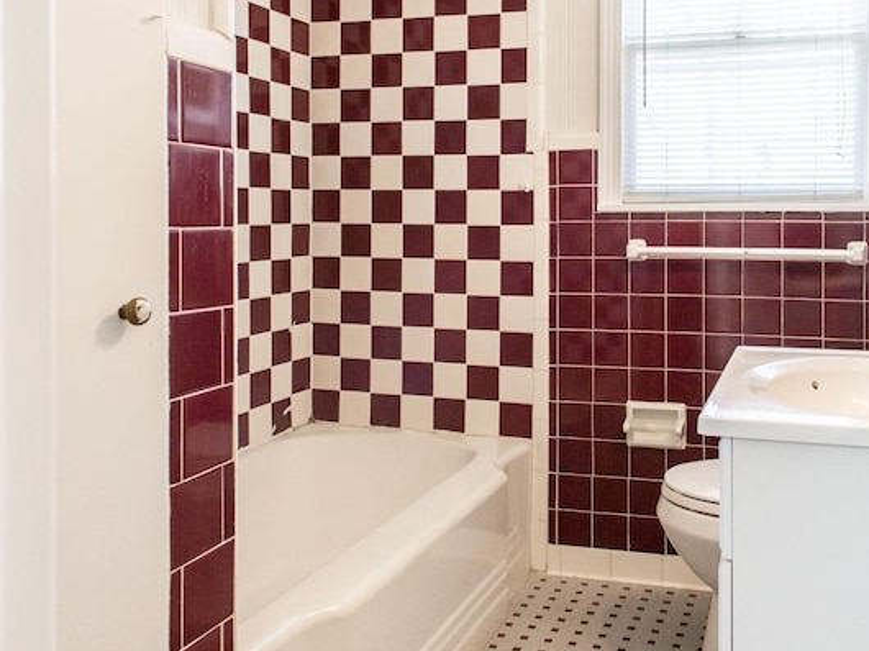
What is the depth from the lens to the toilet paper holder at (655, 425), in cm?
284.2
